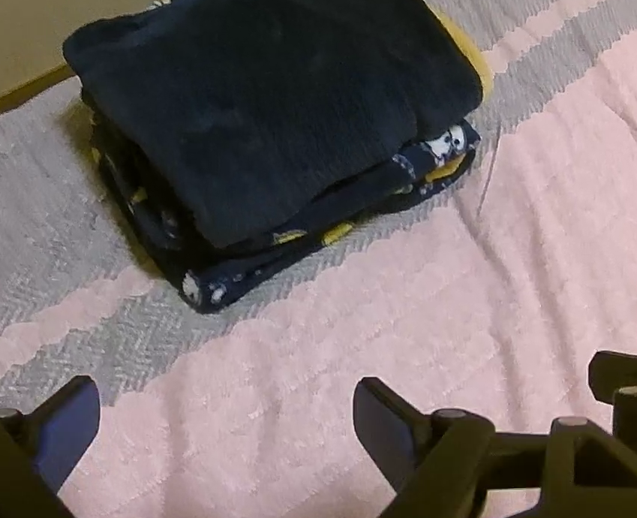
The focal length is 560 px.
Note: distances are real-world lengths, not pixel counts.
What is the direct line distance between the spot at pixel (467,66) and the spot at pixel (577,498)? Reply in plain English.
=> A straight line from the spot at pixel (467,66) to the spot at pixel (577,498) would be 42.7 cm long.
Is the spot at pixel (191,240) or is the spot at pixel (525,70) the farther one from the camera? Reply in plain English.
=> Between the spot at pixel (525,70) and the spot at pixel (191,240), the one that lies farther from the camera is the spot at pixel (525,70).
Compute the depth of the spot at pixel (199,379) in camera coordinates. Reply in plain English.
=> The spot at pixel (199,379) has a depth from the camera of 39.6 cm.
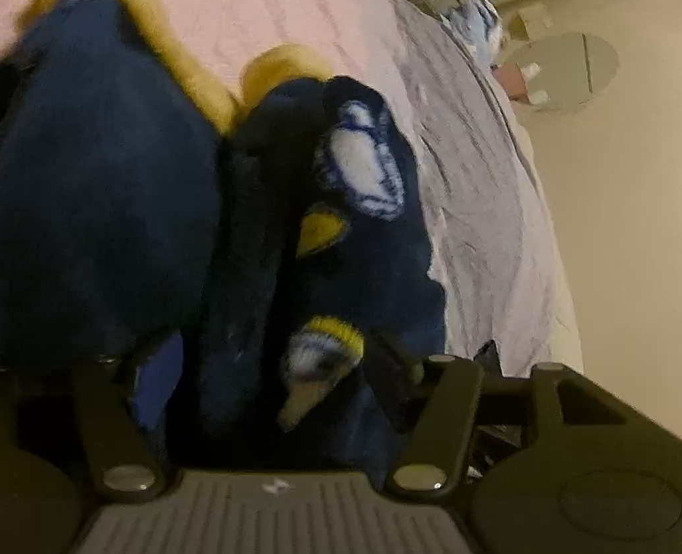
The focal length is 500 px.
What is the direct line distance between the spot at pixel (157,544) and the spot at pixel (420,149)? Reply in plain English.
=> A straight line from the spot at pixel (157,544) to the spot at pixel (420,149) would be 88.7 cm long.
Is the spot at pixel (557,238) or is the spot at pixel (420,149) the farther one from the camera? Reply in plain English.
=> Between the spot at pixel (420,149) and the spot at pixel (557,238), the one that lies farther from the camera is the spot at pixel (557,238).
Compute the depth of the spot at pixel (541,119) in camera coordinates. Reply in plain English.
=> The spot at pixel (541,119) has a depth from the camera of 169.5 cm.
